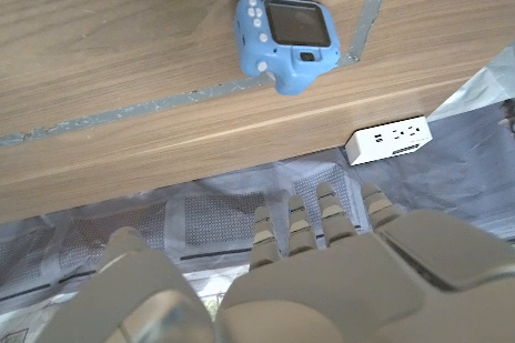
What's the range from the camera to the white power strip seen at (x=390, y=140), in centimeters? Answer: 46.9 cm
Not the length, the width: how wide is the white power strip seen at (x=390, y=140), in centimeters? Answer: 6.4 cm
